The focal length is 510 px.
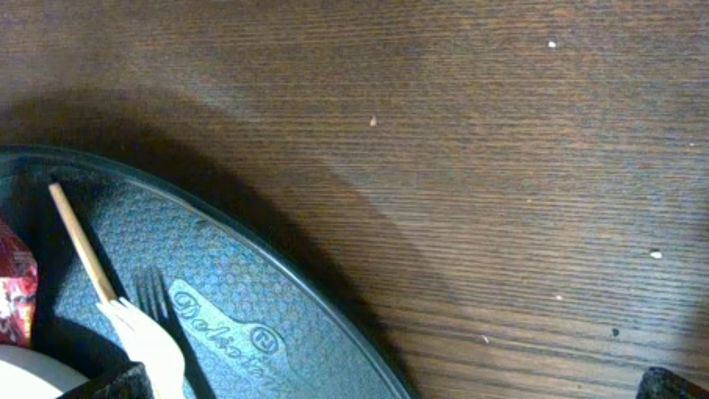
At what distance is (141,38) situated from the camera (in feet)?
0.691

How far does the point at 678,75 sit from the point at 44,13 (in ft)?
0.803

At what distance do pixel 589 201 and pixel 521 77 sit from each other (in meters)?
0.048

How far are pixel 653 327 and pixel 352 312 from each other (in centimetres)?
11.7

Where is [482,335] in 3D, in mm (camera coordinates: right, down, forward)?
(52, 55, 200)

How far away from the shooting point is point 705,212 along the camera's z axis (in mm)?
154

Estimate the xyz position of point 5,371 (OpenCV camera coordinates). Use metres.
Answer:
(-0.186, 0.092, 0.284)

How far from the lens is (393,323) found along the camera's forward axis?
8.43 inches

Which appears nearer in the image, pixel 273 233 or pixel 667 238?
pixel 667 238

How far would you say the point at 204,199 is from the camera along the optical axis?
0.698 feet

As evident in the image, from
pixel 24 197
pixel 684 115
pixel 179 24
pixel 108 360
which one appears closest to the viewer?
pixel 684 115

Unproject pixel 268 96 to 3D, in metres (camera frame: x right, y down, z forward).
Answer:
(-0.033, -0.040, 0.199)

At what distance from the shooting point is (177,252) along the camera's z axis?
0.784 ft

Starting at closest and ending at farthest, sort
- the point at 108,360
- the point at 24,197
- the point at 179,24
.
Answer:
the point at 179,24 → the point at 24,197 → the point at 108,360

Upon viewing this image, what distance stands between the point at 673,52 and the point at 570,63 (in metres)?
0.029

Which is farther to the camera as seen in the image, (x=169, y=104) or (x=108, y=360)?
(x=108, y=360)

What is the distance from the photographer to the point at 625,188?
0.161m

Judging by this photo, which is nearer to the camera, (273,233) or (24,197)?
(273,233)

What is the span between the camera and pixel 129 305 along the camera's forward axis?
0.858 ft

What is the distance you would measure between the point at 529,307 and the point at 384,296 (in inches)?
2.31

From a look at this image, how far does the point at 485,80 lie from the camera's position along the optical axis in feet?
0.546

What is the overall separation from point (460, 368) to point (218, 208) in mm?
120

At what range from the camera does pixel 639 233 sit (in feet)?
0.540
